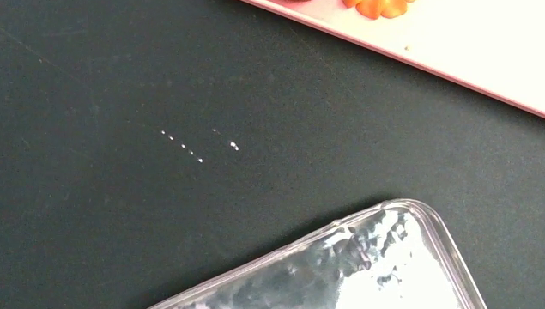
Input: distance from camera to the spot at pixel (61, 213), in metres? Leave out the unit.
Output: 0.208
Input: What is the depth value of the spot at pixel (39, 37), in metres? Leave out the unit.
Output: 0.215
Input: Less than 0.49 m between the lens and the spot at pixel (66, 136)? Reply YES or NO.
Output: YES
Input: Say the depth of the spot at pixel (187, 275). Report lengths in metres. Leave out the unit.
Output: 0.204
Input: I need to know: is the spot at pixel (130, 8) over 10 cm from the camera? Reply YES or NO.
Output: YES
